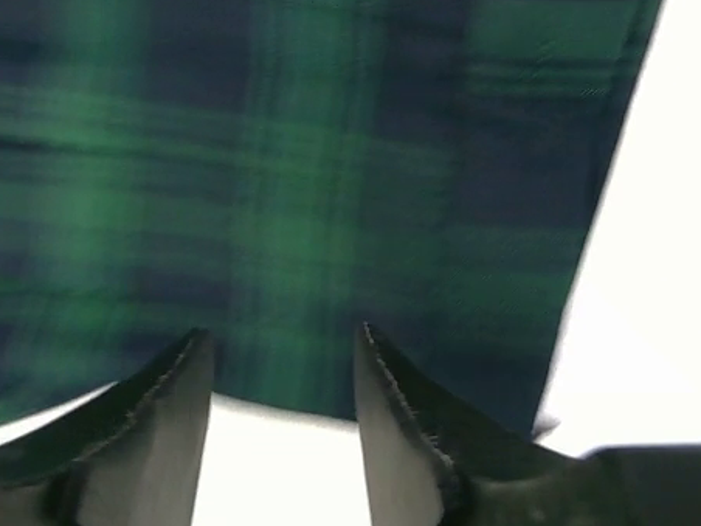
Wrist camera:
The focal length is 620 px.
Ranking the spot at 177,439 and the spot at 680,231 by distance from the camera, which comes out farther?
The spot at 680,231
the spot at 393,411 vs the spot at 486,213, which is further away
The spot at 486,213
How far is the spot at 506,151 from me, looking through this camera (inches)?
7.4 inches
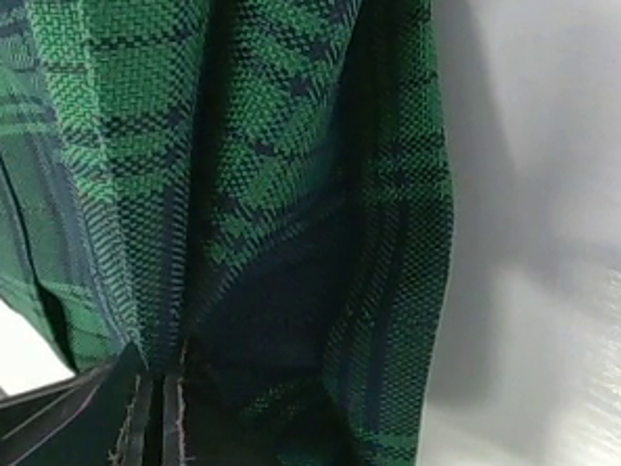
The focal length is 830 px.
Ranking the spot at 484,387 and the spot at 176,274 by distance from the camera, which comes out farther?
The spot at 484,387
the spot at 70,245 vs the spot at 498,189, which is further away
The spot at 70,245
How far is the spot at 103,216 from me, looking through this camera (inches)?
4.8 inches
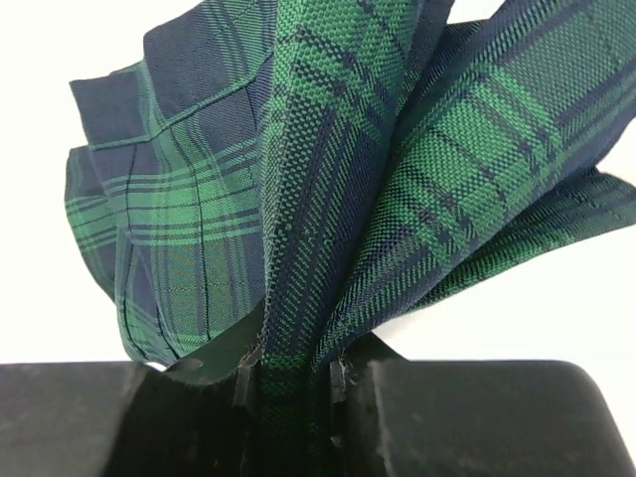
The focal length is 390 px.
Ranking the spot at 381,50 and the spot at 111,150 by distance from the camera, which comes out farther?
The spot at 111,150
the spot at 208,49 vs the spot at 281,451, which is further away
The spot at 208,49
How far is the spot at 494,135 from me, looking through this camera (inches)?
3.3 inches
